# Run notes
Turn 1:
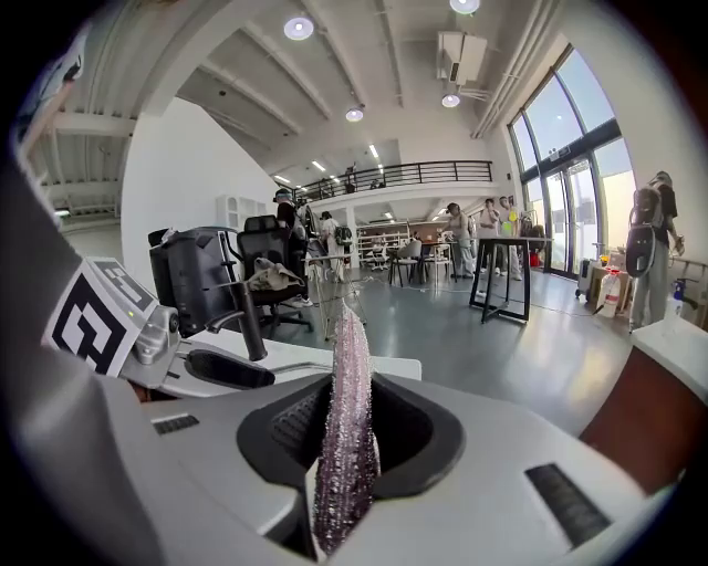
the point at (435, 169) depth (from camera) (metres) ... 4.65
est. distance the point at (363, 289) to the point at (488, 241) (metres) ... 1.95
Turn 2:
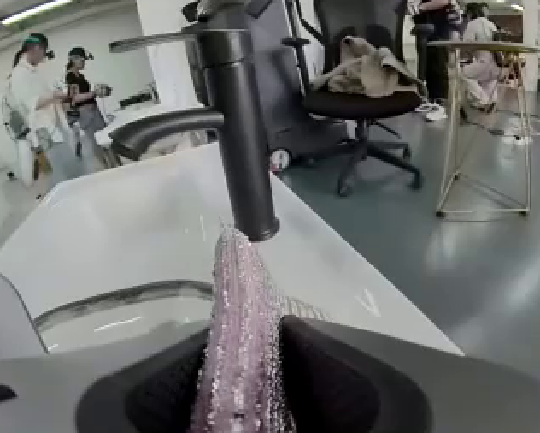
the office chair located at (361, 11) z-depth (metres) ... 1.06
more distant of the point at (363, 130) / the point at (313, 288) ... point at (363, 130)
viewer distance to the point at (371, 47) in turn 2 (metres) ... 1.07
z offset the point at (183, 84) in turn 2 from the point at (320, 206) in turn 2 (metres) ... 0.33
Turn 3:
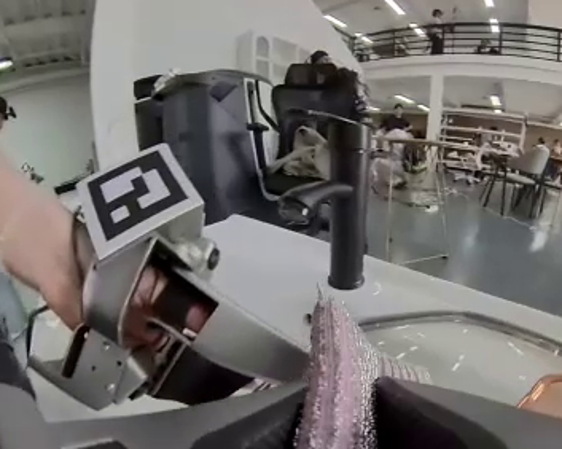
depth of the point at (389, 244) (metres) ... 1.40
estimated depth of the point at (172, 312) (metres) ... 0.13
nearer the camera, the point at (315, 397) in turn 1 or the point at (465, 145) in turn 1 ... point at (315, 397) in turn 1
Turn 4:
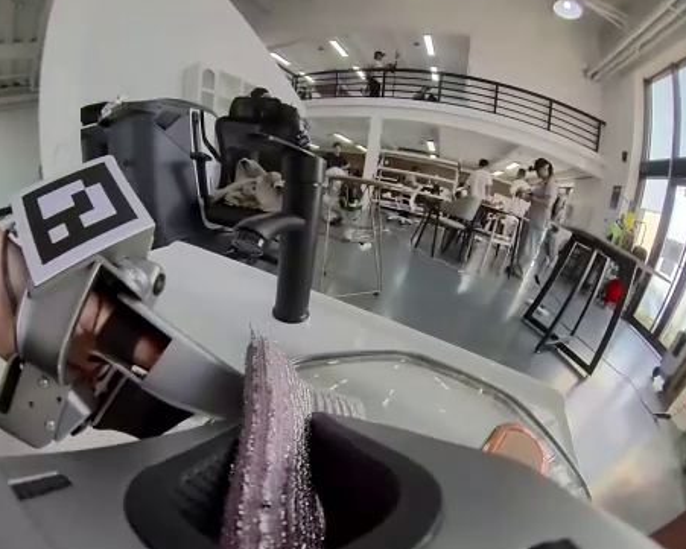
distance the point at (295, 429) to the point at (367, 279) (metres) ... 1.62
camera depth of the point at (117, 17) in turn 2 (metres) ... 2.89
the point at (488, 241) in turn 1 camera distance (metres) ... 1.18
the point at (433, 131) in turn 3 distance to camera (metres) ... 4.48
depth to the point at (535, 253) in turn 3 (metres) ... 1.02
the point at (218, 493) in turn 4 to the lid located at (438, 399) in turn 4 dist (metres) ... 0.19
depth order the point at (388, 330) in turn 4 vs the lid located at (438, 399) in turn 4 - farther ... point at (388, 330) in turn 4
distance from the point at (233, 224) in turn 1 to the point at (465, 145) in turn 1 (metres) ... 7.00
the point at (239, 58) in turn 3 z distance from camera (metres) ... 2.51
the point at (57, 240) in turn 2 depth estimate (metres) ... 0.29
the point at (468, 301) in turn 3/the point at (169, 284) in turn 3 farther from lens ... point at (468, 301) in turn 3
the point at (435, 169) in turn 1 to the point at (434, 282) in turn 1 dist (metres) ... 4.49
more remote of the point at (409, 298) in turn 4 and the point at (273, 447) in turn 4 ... point at (409, 298) in turn 4
